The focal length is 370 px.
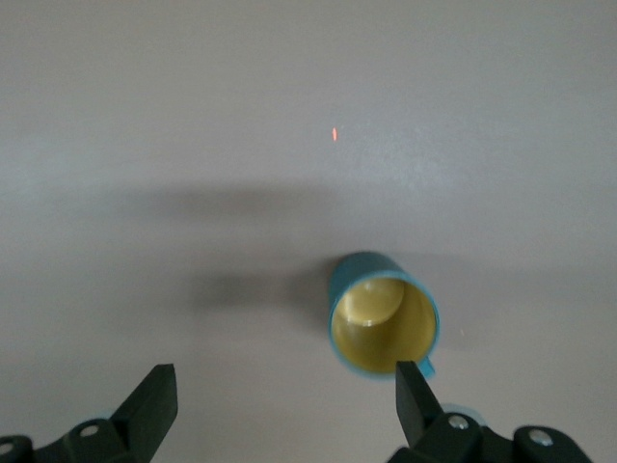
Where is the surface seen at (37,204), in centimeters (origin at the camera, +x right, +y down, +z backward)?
(-27.0, -2.8, -36.4)

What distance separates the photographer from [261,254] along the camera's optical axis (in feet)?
1.20

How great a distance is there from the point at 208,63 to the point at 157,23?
2.29 inches

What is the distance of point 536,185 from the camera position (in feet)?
1.15

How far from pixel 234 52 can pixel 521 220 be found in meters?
0.31

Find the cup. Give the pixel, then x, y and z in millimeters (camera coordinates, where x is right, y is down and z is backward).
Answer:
(383,323), at (71, 89, -368)

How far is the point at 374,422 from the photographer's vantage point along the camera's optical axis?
15.25 inches

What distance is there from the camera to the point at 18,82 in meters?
0.35

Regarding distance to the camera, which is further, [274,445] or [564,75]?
[274,445]

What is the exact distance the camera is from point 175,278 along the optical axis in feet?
1.22

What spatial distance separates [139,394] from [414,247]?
288 mm

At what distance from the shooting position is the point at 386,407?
1.263ft

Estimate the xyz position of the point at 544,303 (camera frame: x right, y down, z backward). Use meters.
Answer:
(0.231, 0.070, -0.367)

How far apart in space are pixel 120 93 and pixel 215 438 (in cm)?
36.1

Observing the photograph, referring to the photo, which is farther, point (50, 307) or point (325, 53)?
point (50, 307)

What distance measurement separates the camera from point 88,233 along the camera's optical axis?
0.37 m

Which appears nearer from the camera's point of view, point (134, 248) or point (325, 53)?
point (325, 53)

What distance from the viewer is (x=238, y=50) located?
0.34 meters
